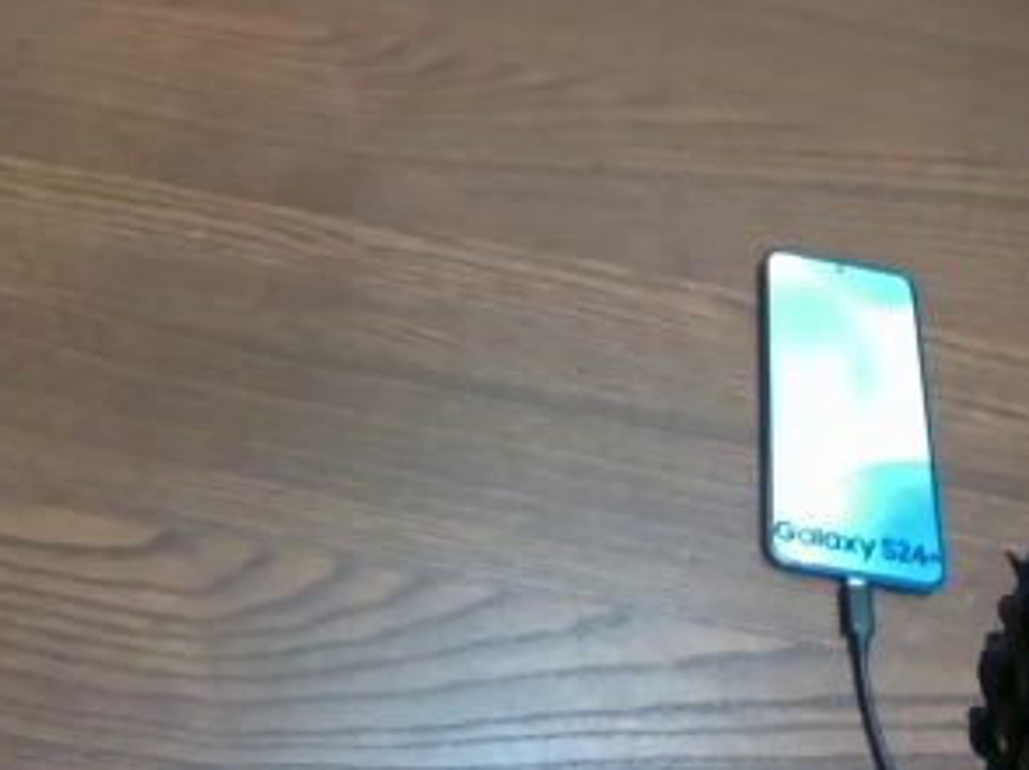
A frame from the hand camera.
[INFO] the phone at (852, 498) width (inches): 3.0
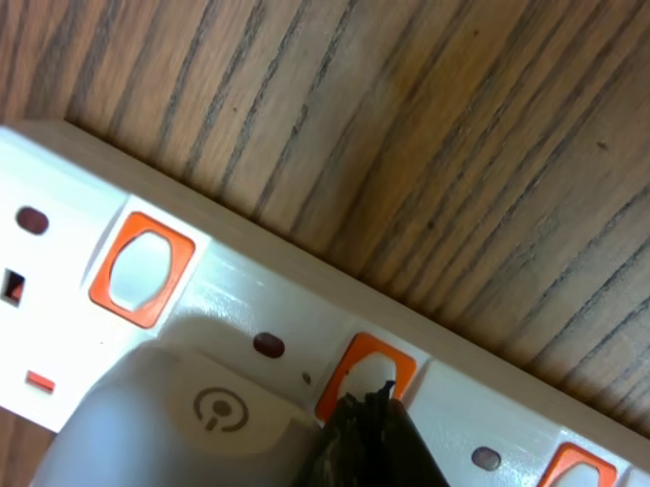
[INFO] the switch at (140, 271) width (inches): 0.4
